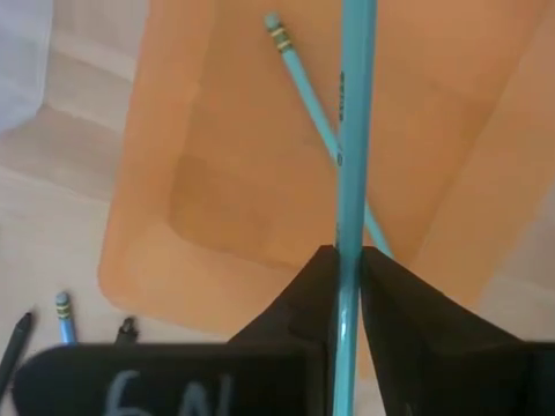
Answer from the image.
How far apart, point to point, are the point at (183, 286) and the point at (60, 127) in cm? Digits only.

12.8

Compare the depth of the point at (69, 175) and the point at (76, 327). Which is farther?

point at (76, 327)

Less than 5 centimetres between the lens and the point at (346, 244)?

No

